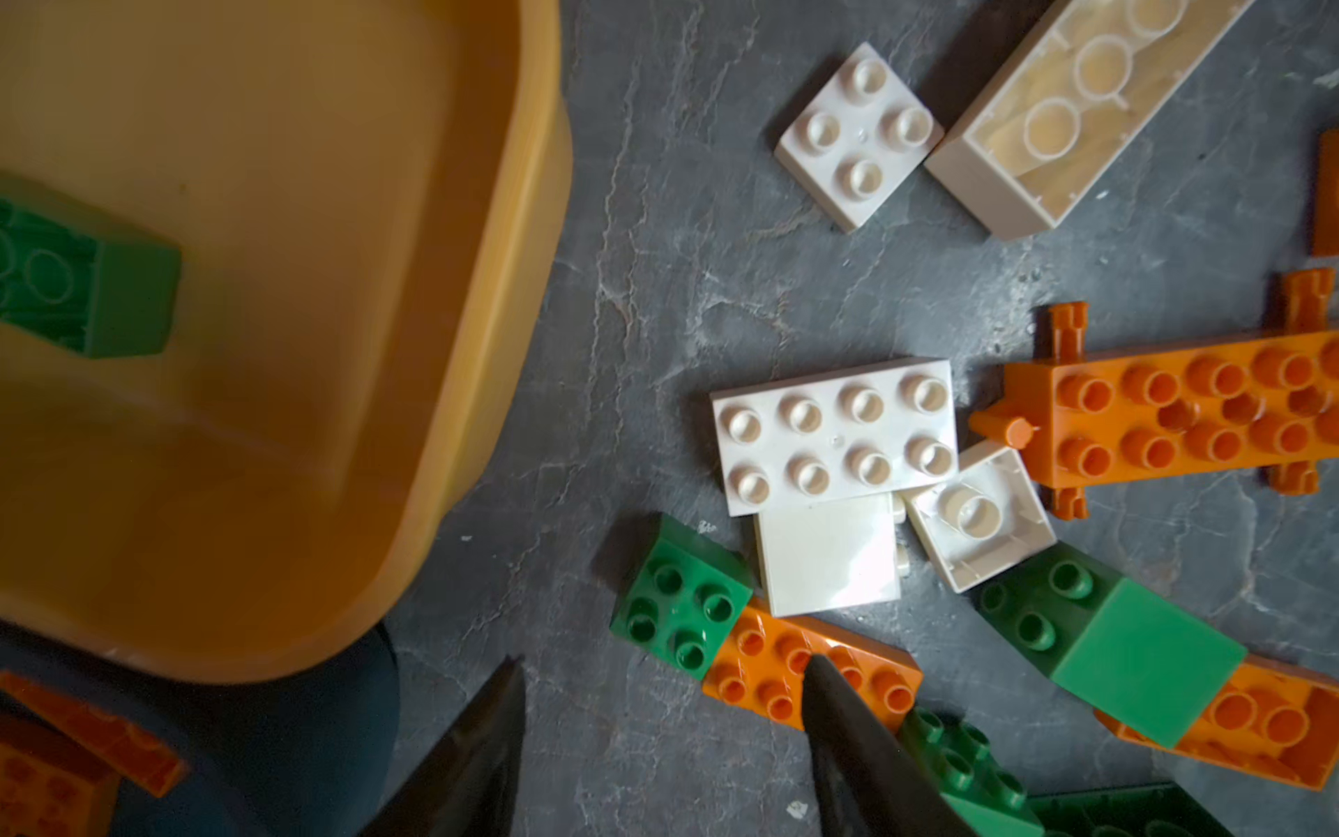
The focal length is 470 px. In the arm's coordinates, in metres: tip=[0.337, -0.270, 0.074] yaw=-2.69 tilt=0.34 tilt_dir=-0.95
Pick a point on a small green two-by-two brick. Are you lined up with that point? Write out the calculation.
Small green two-by-two brick: at (681, 598)
Going straight down, the gripper lands at: (673, 585)
Offset right in the image ≈ 0.002 m
Offset up in the image ≈ -0.004 m
Image right, in the arm's axes = (cos(yaw), sin(yaw)) = (cos(-2.69), sin(-2.69)) = (-0.900, -0.436)
Image up, in the arm's axes = (-sin(yaw), cos(yaw)) = (0.436, -0.900)
Move = offset right * image right + offset up * image up = 0.002 * (-0.900, -0.436) + (-0.004) * (0.436, -0.900) = (-0.004, 0.003) m
New position = tip + move = (0.337, -0.270) + (-0.004, 0.003) = (0.333, -0.267) m
Distance to move = sqrt((-0.004)^2 + 0.003^2) = 0.005 m
Lined up (within 0.02 m)? 0.005 < 0.02, so yes
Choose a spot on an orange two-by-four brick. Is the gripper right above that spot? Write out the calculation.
Orange two-by-four brick: at (761, 677)
Going straight down, the gripper lands at: (673, 585)
Offset right in the image ≈ 0.027 m
Offset up in the image ≈ -0.035 m
Image right, in the arm's axes = (cos(yaw), sin(yaw)) = (cos(-2.69), sin(-2.69)) = (-0.900, -0.436)
Image up, in the arm's axes = (-sin(yaw), cos(yaw)) = (0.436, -0.900)
Move = offset right * image right + offset up * image up = 0.027 * (-0.900, -0.436) + (-0.035) * (0.436, -0.900) = (-0.040, 0.020) m
New position = tip + move = (0.337, -0.270) + (-0.040, 0.020) = (0.297, -0.250) m
Distance to move = sqrt((-0.040)^2 + 0.020^2) = 0.045 m
Lined up (within 0.02 m)? 0.045 >= 0.02, so no
